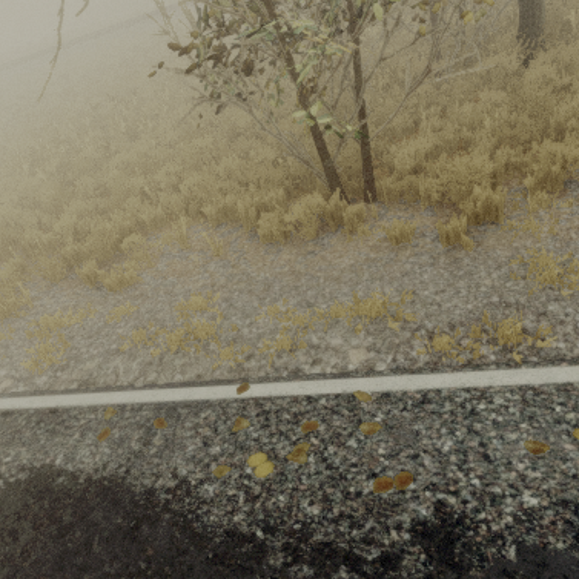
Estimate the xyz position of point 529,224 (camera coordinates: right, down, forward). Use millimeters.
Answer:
(2421, -669, 5557)

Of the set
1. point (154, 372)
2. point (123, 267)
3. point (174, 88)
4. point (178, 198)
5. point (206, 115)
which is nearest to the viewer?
point (154, 372)

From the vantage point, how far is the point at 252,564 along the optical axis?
3089mm

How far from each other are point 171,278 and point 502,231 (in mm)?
3906

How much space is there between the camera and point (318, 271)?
5.80 metres

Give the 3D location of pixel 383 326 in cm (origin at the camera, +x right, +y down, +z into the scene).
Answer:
(85, 35, 489)

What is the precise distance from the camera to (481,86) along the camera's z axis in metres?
8.88

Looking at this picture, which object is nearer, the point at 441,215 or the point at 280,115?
the point at 441,215

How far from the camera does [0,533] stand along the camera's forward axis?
355 cm

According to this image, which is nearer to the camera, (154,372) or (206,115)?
(154,372)

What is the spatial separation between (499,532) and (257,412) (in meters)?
1.86

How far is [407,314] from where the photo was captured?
4.80m

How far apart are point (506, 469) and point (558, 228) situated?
3.09 meters

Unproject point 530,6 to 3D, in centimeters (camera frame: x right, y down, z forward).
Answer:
(385, -465, 884)

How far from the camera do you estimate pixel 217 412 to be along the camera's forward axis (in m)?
4.20

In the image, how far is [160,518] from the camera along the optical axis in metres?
3.45

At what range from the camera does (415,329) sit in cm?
476

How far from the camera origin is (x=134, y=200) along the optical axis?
27.2 ft

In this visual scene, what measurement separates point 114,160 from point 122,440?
7.06m

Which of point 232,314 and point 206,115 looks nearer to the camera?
point 232,314

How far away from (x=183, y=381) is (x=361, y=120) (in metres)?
3.79

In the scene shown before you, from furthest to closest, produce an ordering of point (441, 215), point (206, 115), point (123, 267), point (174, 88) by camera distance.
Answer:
point (174, 88) > point (206, 115) > point (123, 267) > point (441, 215)

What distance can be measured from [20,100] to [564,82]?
62.7ft
